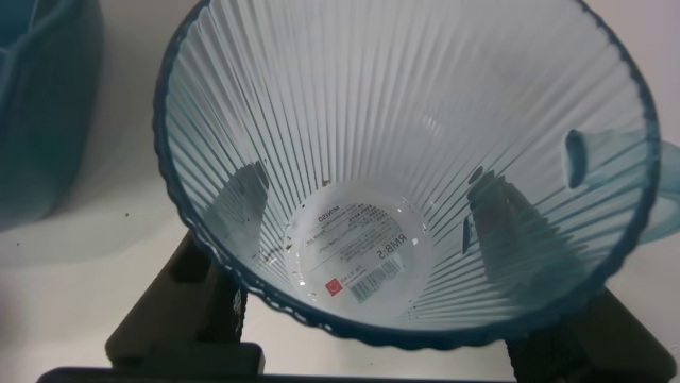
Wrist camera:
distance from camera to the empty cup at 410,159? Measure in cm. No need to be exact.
16

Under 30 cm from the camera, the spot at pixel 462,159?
yes

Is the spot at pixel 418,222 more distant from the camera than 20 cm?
no

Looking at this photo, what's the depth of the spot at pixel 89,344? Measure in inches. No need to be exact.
7

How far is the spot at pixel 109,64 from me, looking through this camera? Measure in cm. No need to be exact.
21

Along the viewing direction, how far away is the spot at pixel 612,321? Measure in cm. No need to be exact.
7

